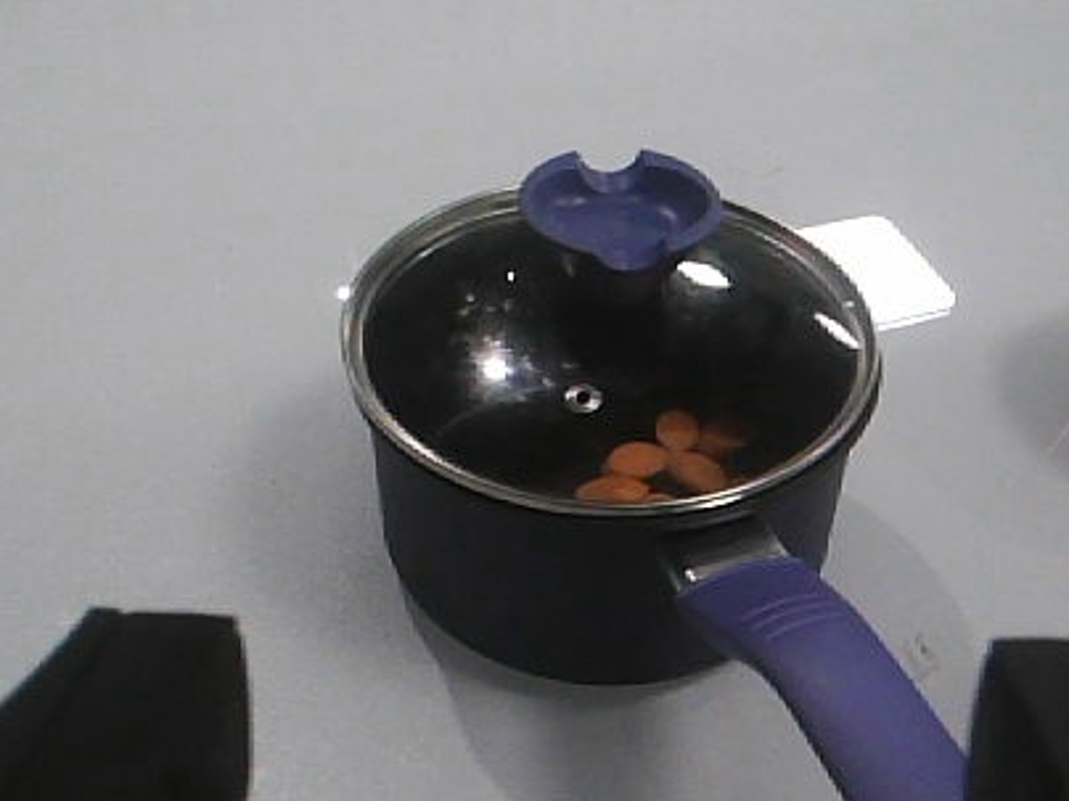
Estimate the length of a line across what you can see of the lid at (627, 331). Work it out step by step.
Real span: about 16.8 cm
Edges: (344, 338), (871, 325)
Span in pixels = sqrt((871 - 344)^2 + (338 - 325)^2) = 527 px
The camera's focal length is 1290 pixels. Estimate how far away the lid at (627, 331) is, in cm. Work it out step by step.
Depth = focal length * real span / span in pixels = 1290 * 16.8 / 527 = 41.1 cm
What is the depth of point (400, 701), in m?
0.414
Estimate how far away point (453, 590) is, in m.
0.409
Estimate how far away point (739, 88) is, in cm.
73.4
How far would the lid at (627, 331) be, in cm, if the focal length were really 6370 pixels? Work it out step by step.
Depth = focal length * real span / span in pixels = 6370 * 16.8 / 527 = 203.1 cm
